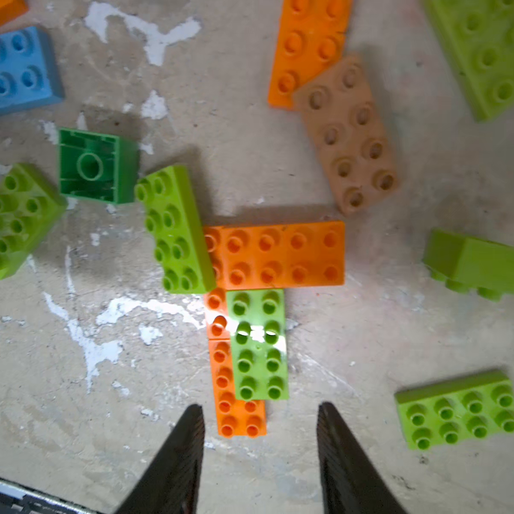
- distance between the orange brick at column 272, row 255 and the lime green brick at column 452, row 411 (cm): 13
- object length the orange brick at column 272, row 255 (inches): 3
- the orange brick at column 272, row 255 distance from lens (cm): 15
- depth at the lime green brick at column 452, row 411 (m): 0.17
